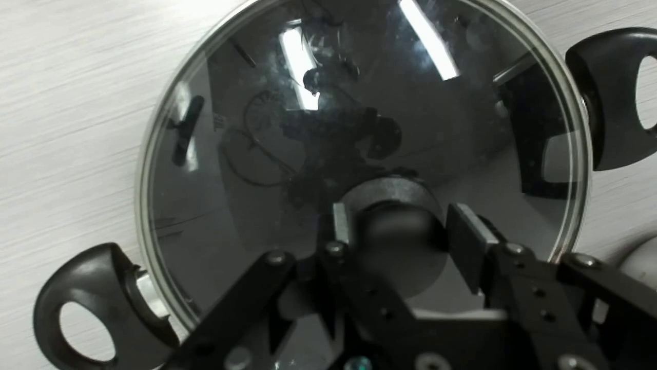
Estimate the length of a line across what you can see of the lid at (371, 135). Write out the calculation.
Real span ≈ 24.4 cm
Endpoints: (139, 180), (577, 96)
Span in the image = √((577 - 139)² + (180 - 96)²) = 446 px
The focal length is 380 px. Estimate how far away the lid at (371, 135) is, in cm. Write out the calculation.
Depth = focal length × real span / span in the image = 380 × 24.4 / 446 = 20.8 cm
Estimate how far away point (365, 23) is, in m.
0.195
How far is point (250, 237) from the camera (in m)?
0.214
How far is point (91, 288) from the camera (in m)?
0.218
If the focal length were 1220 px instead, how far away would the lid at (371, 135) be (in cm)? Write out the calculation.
Depth = focal length × real span / span in the image = 1220 × 24.4 / 446 = 66.7 cm
